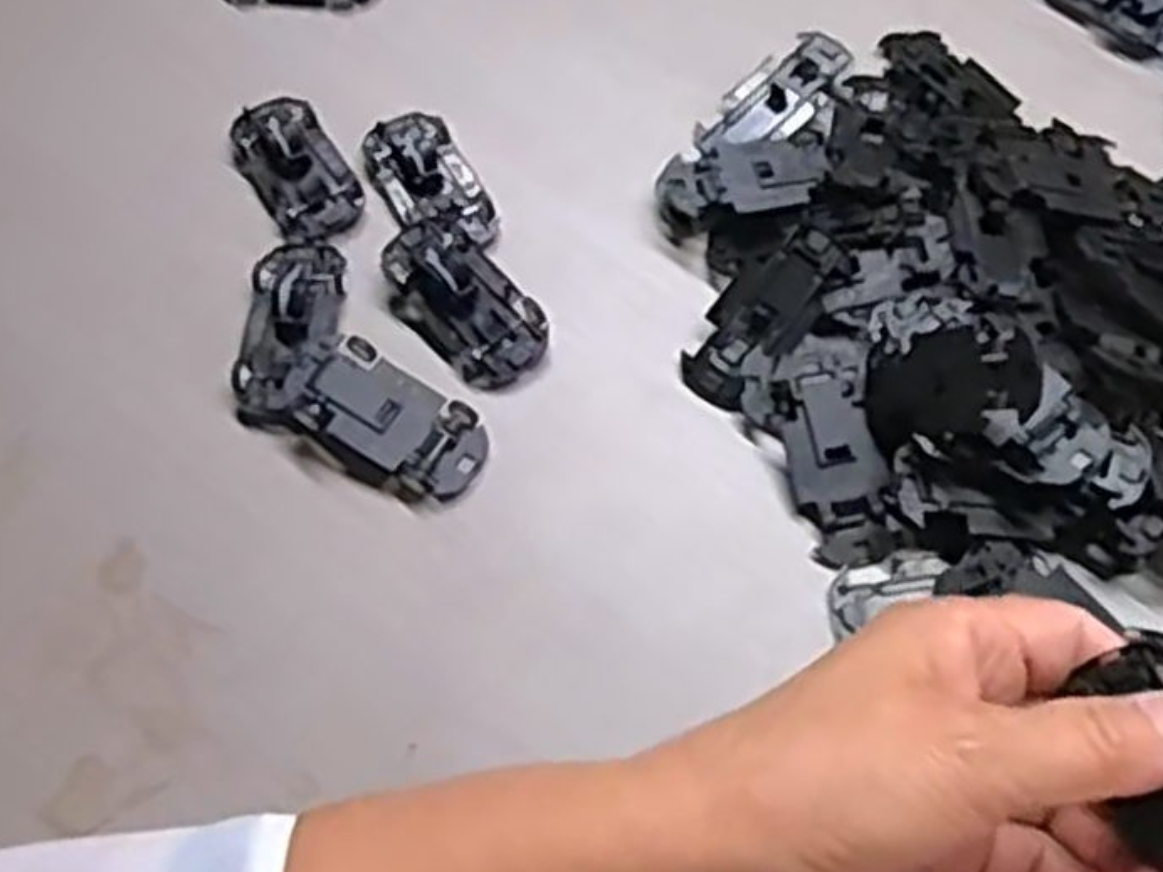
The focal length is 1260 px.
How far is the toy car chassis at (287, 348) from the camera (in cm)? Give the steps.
Opposite edges: (309, 244), (269, 429)
True size: about 6.3 cm
Apparent size = sqrt((309 - 269)^2 + (429 - 244)^2) = 189 px
Depth = focal length * true size / apparent size = 1260 * 6.3 / 189 = 42.0 cm
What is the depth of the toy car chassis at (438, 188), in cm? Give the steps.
Opposite edges: (405, 114), (488, 247)
True size: about 5.6 cm
Apparent size = sqrt((488 - 405)^2 + (247 - 114)^2) = 157 px
Depth = focal length * true size / apparent size = 1260 * 5.6 / 157 = 44.9 cm
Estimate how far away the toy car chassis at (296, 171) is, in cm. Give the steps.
Opposite edges: (253, 105), (340, 236)
True size: about 5.7 cm
Apparent size = sqrt((340 - 253)^2 + (236 - 105)^2) = 157 px
Depth = focal length * true size / apparent size = 1260 * 5.7 / 157 = 45.7 cm
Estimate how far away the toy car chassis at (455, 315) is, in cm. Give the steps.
Opposite edges: (394, 236), (532, 373)
True size: about 6.5 cm
Apparent size = sqrt((532 - 394)^2 + (373 - 236)^2) = 194 px
Depth = focal length * true size / apparent size = 1260 * 6.5 / 194 = 42.2 cm
